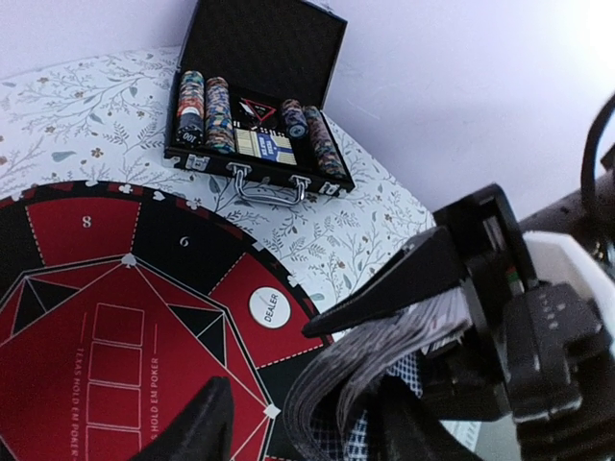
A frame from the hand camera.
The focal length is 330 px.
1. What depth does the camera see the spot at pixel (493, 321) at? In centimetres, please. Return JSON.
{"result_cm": 10.4}
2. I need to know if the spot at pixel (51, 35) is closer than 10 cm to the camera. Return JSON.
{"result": false}
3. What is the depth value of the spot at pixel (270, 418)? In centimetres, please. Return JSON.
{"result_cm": 27.1}
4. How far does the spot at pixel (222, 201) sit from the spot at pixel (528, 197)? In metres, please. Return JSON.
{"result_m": 0.615}
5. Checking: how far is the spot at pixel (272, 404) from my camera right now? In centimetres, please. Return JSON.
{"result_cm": 28.0}
